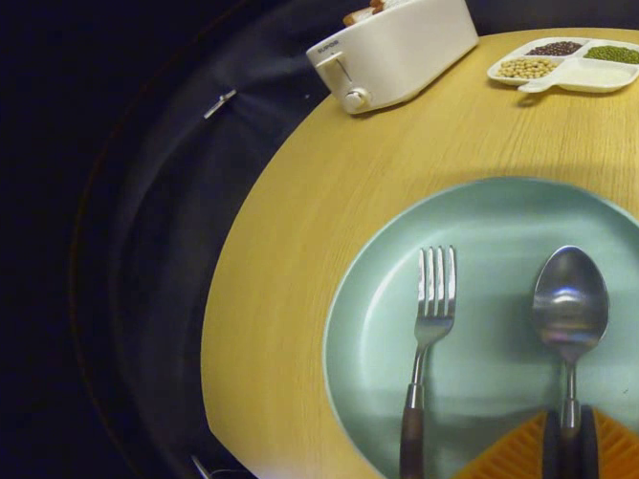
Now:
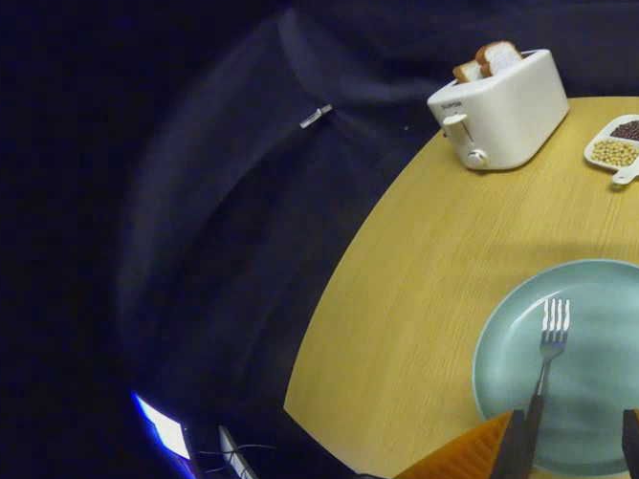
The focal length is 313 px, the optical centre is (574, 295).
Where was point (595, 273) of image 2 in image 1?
[492, 202]
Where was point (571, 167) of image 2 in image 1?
[470, 90]
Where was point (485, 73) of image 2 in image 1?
[376, 12]
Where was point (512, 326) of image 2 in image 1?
[375, 293]
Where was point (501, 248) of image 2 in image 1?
[374, 191]
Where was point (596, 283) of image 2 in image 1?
[495, 217]
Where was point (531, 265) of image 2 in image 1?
[408, 206]
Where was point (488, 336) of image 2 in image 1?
[344, 316]
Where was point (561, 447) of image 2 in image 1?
hidden
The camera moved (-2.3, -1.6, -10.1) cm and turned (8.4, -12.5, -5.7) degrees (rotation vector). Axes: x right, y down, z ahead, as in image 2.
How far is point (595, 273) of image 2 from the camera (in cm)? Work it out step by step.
Match in image 1: (492, 202)
Lens distortion: too large to triangulate
Estimated depth ≈ 28.9 cm
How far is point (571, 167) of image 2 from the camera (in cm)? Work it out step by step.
Match in image 1: (470, 90)
Lens distortion: too large to triangulate
Estimated depth ≈ 41.0 cm
